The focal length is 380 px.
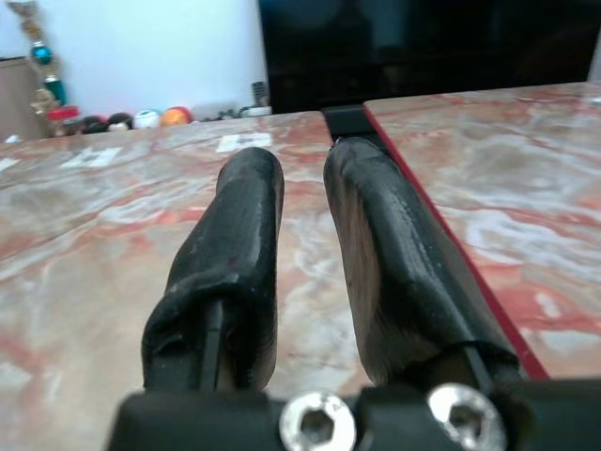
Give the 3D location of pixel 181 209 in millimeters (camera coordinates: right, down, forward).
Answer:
(-149, -14, 484)

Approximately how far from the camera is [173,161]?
0.671m

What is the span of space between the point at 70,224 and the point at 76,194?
112 millimetres

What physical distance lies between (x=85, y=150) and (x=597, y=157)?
0.885 m

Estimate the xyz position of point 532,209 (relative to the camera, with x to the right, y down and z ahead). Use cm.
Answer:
(23.6, -1.1, 38.3)

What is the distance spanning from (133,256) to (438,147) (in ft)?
1.454

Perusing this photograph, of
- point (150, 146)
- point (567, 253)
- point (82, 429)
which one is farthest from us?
point (150, 146)

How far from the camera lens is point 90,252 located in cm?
40.8

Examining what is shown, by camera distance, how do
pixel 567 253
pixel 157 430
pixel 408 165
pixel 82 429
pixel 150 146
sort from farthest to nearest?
pixel 150 146
pixel 408 165
pixel 567 253
pixel 82 429
pixel 157 430

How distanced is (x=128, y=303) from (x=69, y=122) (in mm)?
1245

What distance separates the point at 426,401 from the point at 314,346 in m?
0.216

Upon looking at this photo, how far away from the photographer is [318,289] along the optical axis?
32.0 centimetres

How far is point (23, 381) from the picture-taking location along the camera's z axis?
26.1cm

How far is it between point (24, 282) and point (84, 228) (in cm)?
10.5

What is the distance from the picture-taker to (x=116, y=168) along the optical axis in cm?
66.3

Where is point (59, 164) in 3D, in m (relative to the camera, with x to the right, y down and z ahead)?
(-0.450, -0.105, 0.714)

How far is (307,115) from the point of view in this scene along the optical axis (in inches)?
34.91

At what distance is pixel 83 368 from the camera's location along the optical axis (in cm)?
26.6

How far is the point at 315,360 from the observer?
0.836 ft

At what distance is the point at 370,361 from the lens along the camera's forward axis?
9.0cm

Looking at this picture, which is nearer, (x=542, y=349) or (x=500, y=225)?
(x=542, y=349)

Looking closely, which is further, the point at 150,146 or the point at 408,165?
the point at 150,146

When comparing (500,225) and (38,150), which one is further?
(38,150)
